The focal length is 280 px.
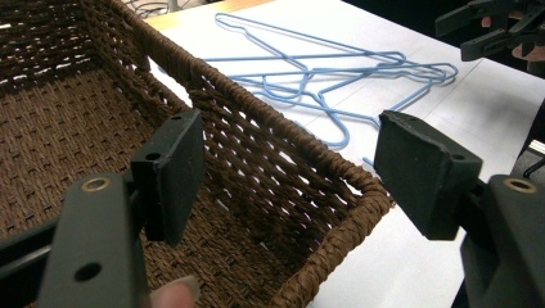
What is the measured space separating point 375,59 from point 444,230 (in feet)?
1.435

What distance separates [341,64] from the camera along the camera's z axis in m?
0.437

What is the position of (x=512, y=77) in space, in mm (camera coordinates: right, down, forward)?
(407, -130, 470)

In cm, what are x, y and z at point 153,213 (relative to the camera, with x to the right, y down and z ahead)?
(-3.4, 1.7, 7.9)

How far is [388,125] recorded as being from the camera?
4.11 inches

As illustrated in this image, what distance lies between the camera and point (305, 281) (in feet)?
0.300

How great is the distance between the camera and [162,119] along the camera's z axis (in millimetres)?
261

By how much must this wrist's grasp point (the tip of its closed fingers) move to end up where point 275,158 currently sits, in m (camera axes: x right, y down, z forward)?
(-0.003, 0.007, 0.056)

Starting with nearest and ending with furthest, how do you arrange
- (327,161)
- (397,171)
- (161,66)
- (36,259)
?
(36,259) → (397,171) → (327,161) → (161,66)

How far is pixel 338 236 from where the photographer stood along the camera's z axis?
0.102 metres

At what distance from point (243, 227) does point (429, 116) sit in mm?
295

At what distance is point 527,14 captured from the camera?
311mm

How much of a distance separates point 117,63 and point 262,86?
17.1cm

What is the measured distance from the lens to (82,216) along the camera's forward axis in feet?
0.201

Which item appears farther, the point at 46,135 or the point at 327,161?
the point at 46,135

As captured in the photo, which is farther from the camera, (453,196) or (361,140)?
(361,140)

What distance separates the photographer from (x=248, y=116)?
0.553 feet

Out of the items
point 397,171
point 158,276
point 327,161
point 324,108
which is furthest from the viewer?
point 324,108

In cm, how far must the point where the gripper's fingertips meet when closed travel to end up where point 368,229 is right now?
4.7

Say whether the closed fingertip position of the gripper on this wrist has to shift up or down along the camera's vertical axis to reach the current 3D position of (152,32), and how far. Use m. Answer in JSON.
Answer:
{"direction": "up", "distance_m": 0.091}

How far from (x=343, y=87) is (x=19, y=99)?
0.385 meters

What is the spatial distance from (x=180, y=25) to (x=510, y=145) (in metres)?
0.533

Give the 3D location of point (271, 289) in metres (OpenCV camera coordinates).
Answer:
(-0.001, 0.096, 0.197)

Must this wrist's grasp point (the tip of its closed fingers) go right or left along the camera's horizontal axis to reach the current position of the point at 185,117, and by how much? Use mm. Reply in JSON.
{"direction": "left", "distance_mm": 36}

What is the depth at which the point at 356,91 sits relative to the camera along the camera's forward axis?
390mm

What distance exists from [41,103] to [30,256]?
0.315m

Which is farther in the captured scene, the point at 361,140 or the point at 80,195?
the point at 361,140
